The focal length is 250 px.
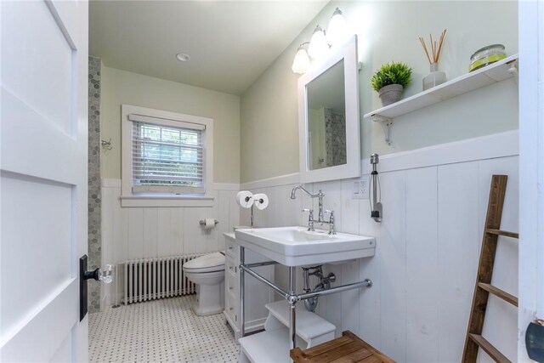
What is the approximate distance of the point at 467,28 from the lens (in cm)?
102

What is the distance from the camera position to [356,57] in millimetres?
1507

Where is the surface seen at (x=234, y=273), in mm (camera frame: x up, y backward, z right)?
(-779, -2123, -321)

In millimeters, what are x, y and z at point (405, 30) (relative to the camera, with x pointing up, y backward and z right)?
(767, -1269, 678)

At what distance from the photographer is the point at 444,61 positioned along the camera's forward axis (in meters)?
1.10

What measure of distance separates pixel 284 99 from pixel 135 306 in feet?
8.40

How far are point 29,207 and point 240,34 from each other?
2.18m

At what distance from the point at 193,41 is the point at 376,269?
7.67 feet

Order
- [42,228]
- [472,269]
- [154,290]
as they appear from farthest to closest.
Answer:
[154,290] > [472,269] > [42,228]

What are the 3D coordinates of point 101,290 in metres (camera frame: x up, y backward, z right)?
(-1.08, -2.48, -1.69)

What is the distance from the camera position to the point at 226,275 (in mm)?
2287

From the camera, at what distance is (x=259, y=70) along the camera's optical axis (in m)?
2.73

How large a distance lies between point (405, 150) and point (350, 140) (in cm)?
35

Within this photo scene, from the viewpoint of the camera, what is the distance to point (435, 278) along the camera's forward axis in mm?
1111

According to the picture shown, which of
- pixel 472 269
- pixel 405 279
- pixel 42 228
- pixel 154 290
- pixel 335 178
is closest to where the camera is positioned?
pixel 42 228

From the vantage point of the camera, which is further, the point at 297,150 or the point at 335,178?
the point at 297,150

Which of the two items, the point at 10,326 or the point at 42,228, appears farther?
the point at 42,228

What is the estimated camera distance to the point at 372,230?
4.66 ft

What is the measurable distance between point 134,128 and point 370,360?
2931 mm

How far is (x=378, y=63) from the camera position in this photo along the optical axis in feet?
4.63

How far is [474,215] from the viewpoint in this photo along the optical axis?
0.99 metres

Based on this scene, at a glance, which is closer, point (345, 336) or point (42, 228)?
point (42, 228)

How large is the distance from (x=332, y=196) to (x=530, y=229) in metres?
1.40
